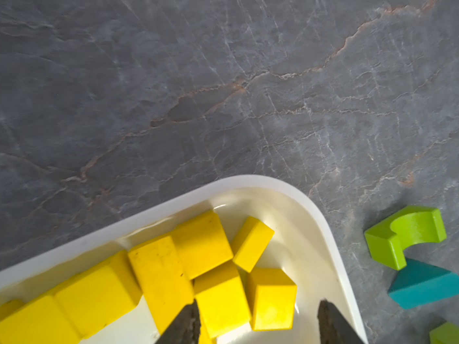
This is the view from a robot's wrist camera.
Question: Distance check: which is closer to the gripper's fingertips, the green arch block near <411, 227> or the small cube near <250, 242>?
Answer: the small cube

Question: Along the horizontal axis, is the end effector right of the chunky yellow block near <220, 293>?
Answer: yes

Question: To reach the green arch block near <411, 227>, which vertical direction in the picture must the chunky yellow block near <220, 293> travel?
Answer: up

